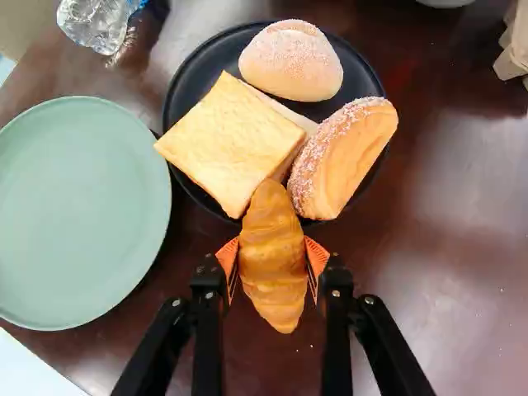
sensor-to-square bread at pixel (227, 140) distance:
19.6 cm
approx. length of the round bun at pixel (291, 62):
10.4 cm
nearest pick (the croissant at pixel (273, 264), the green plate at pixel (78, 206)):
the croissant
